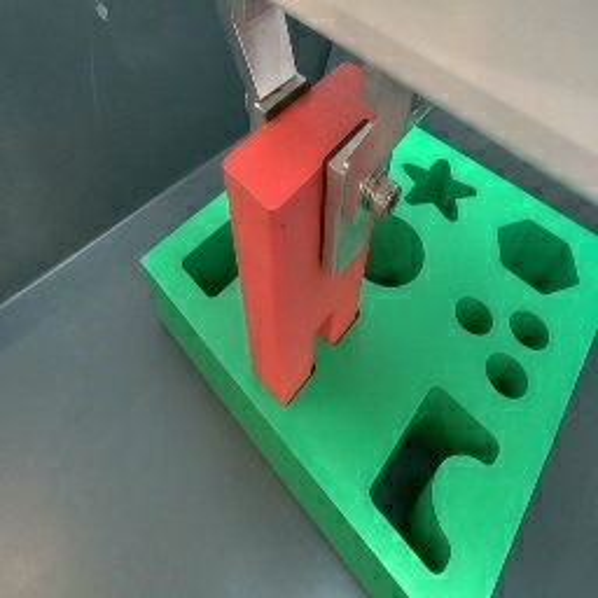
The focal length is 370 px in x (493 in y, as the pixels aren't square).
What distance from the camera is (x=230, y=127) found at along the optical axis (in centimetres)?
37.7

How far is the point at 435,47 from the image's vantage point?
7.1cm

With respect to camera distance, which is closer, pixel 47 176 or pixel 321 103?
pixel 321 103

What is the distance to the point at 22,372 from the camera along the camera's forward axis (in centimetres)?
25.4

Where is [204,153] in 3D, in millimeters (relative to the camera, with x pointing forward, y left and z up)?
(366, 88, 110)

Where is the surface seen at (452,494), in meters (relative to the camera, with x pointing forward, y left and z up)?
(0.169, -0.075, -0.069)

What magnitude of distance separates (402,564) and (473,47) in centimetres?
15.0

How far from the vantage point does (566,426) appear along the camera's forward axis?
23.7 cm

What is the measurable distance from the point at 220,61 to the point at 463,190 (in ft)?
0.775

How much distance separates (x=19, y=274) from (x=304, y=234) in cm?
27.2

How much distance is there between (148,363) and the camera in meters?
0.258

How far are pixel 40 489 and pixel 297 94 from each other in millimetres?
225

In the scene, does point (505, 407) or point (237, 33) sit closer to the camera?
point (237, 33)

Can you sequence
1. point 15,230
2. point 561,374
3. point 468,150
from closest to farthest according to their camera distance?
point 561,374 → point 15,230 → point 468,150

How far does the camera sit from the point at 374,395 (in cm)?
19.3

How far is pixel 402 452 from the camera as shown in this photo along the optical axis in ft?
0.745

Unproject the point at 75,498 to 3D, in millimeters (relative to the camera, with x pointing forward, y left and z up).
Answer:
(213, 128, -89)

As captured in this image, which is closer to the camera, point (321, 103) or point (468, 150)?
point (321, 103)

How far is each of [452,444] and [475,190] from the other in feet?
0.489

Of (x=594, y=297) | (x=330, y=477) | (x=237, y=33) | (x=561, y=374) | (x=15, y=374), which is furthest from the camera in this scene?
(x=15, y=374)

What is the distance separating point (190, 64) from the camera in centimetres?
32.6

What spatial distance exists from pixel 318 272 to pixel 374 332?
0.257 feet

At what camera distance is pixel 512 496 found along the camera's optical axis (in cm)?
16.9
